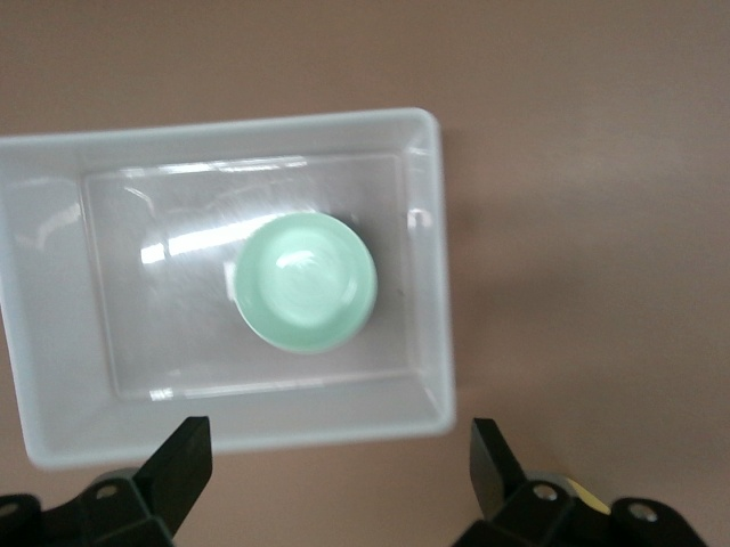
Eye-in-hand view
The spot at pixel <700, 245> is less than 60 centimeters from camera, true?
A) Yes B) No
A) Yes
